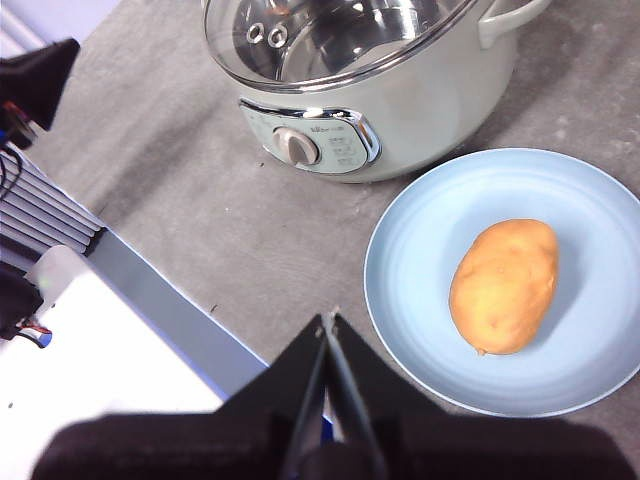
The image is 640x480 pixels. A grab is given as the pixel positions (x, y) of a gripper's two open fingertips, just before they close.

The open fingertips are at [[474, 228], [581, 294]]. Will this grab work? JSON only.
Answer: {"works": true}

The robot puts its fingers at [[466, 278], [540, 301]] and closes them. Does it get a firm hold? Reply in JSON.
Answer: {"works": false, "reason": "too_narrow"}

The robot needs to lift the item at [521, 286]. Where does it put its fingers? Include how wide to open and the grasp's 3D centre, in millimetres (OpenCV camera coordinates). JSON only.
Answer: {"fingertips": [[448, 263], [566, 317]], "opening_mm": 82, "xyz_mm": [118, 34, 306]}

